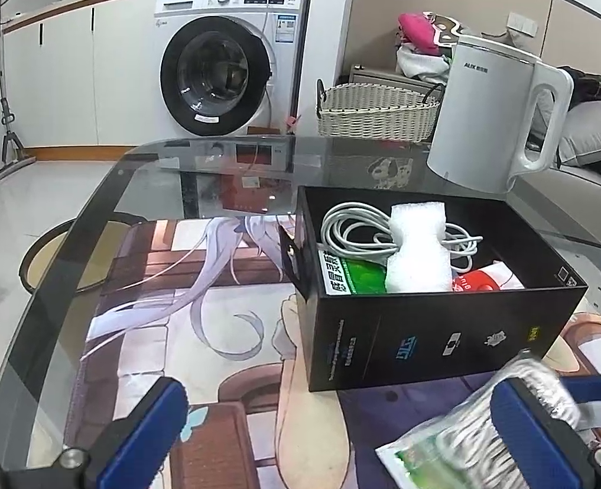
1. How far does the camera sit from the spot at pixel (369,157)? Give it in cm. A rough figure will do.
56 cm
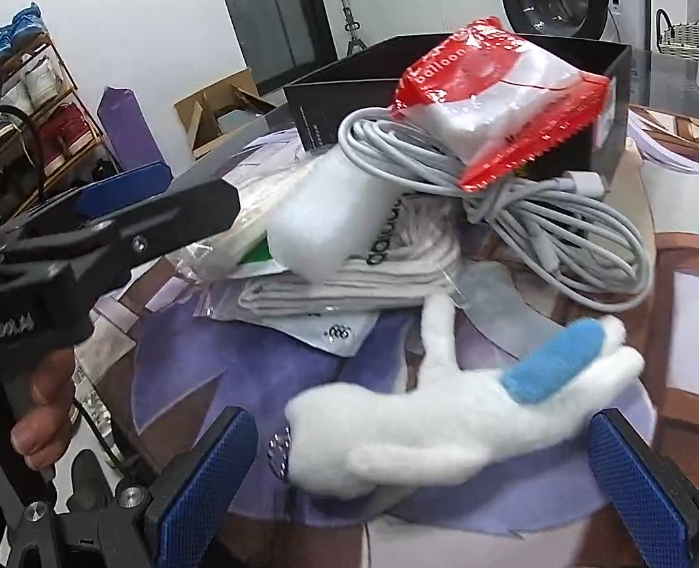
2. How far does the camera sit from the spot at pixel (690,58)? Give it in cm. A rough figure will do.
60 cm
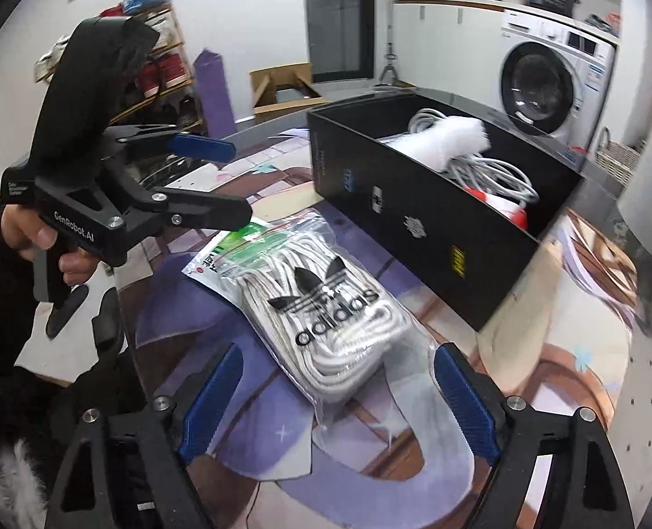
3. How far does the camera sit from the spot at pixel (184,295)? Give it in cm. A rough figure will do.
17 cm
